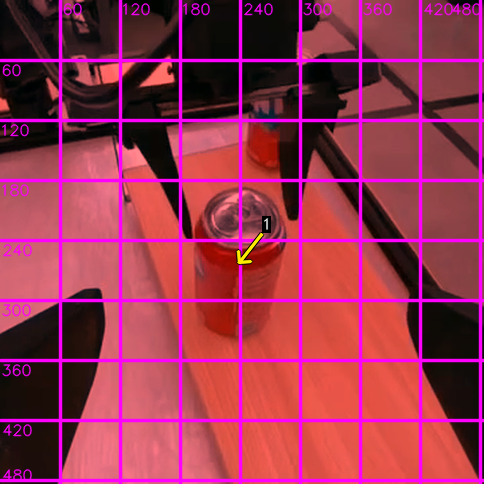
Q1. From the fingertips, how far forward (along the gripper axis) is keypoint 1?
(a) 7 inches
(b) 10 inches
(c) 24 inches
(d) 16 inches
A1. (a) 7 inches

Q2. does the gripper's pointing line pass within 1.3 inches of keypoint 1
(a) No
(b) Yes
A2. (a) No

